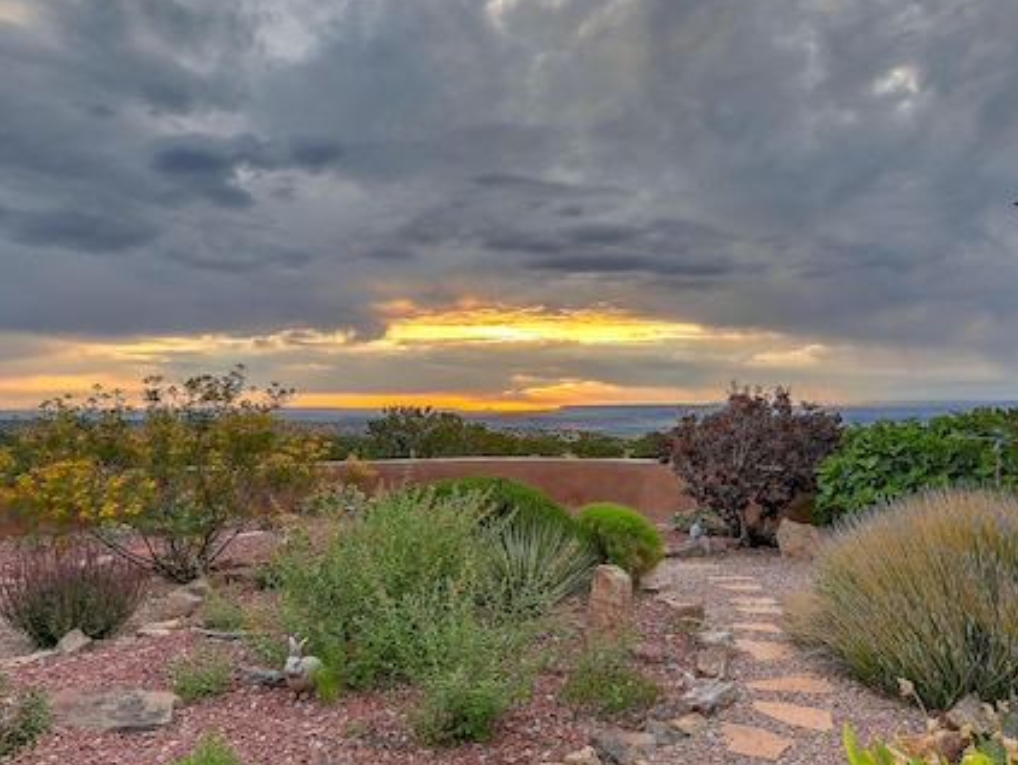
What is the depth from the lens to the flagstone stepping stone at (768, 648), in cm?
422.5
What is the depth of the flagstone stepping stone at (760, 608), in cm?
519.1
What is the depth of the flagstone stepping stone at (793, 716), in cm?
329.3
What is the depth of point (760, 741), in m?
3.041
